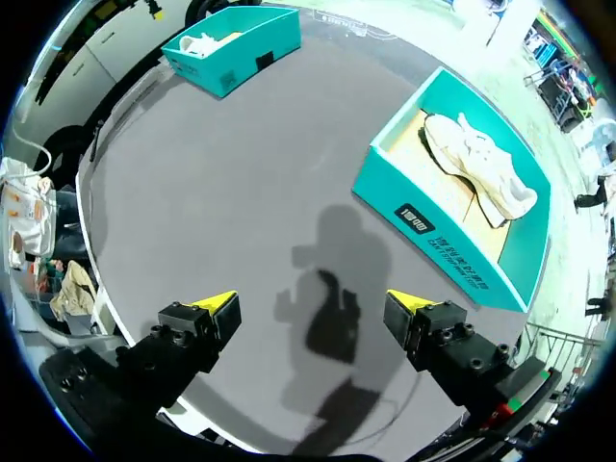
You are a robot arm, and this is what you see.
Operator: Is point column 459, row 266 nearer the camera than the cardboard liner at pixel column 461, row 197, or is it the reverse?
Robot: Point column 459, row 266
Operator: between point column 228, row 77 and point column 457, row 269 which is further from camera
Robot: Point column 228, row 77
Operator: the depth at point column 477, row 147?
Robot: 257 millimeters
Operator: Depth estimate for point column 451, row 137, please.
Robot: 287 millimeters
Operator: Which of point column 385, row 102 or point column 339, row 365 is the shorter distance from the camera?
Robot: Point column 339, row 365
